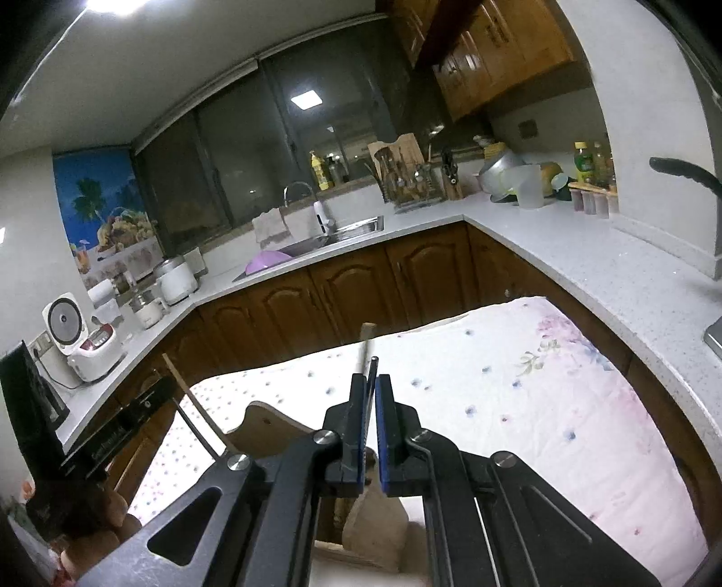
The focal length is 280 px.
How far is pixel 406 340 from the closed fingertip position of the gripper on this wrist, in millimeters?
361

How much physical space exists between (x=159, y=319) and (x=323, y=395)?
1.370 m

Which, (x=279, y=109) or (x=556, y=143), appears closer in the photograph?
(x=556, y=143)

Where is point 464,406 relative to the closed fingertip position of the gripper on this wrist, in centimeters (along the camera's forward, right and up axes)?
(20.0, 12.4, -8.7)

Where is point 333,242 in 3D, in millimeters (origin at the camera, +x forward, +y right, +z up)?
(1370, -169, 342)

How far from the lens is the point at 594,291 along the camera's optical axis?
0.340 m

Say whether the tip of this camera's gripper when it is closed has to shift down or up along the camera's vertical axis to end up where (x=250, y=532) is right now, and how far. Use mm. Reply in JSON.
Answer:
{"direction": "down", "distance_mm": 22}

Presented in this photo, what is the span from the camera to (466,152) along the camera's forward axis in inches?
55.15

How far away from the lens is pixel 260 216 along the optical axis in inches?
63.48

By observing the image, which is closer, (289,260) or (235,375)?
(235,375)

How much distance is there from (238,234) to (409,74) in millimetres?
1575

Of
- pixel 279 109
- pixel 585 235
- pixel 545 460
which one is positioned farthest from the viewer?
pixel 279 109

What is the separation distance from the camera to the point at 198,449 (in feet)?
1.264

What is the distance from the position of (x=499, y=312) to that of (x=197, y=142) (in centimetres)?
225.0

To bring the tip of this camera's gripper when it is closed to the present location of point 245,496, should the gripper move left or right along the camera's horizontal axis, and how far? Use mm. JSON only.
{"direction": "left", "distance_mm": 33}

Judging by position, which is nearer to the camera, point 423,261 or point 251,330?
point 423,261

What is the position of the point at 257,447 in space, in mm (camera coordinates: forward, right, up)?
(197, -90, -113)

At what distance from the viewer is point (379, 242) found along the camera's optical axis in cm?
114.4

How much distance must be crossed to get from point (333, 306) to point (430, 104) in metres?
1.409

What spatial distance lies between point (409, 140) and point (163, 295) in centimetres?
172.0

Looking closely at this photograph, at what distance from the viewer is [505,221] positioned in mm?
783

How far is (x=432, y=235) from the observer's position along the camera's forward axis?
1.115m

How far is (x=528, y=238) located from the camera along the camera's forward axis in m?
0.610

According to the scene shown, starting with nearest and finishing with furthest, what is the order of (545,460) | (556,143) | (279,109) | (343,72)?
(545,460)
(556,143)
(343,72)
(279,109)

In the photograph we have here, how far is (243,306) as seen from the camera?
130.3cm

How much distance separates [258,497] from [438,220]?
1.151 metres

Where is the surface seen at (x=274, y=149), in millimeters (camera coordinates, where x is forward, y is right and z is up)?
(1587, -628, 1088)
